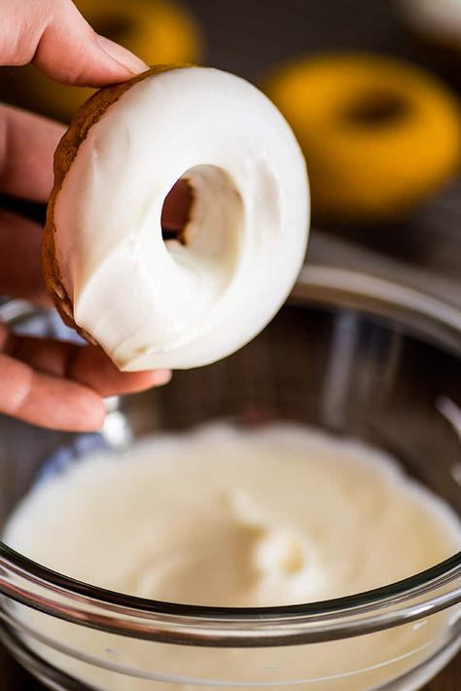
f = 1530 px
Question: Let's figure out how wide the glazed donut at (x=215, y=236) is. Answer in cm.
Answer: Somewhere near 7.3 centimeters.

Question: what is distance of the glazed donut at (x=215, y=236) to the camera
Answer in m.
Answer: 0.386 meters or so.

